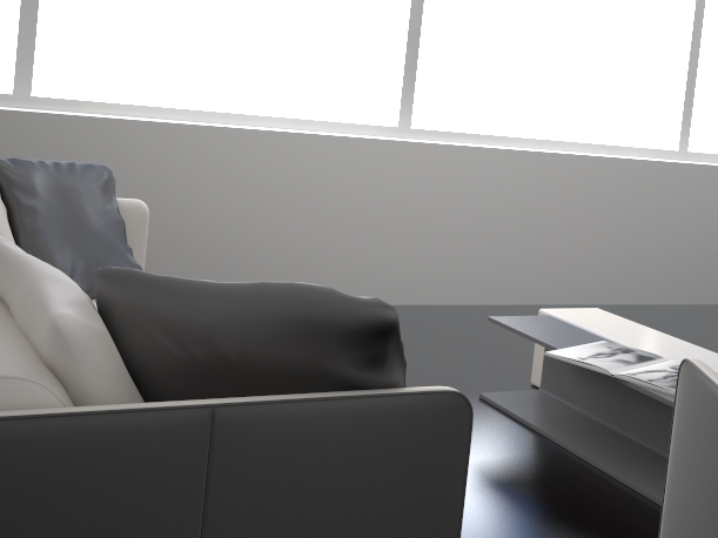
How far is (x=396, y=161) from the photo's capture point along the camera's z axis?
5.36 meters

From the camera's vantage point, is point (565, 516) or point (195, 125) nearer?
point (565, 516)

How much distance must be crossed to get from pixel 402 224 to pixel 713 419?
141 inches

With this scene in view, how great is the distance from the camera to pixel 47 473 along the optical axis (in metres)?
1.50

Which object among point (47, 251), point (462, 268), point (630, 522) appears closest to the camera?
point (630, 522)

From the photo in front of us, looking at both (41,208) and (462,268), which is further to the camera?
(462,268)

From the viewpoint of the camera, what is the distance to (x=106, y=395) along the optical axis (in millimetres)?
1640

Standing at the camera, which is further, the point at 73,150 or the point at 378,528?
the point at 73,150

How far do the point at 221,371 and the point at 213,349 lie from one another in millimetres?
41

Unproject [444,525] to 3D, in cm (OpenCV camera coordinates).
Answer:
(15, 43, 181)

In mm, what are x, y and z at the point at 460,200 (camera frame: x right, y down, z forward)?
(545, -370, 5555)

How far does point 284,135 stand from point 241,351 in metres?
3.45

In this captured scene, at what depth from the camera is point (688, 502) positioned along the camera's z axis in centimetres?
205

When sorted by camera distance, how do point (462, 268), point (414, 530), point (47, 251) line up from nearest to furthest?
1. point (414, 530)
2. point (47, 251)
3. point (462, 268)

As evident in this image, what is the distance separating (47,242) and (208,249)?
184 centimetres

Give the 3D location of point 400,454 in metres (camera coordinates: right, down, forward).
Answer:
(0.07, 0.30, 1.74)

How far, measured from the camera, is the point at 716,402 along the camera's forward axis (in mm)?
1935

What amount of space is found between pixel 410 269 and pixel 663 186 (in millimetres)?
1711

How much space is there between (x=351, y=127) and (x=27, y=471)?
4.11 meters

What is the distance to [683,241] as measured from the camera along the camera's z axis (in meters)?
6.22

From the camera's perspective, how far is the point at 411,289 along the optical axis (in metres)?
5.55

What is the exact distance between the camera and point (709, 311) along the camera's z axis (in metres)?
6.16

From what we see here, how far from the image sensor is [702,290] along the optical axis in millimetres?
6348
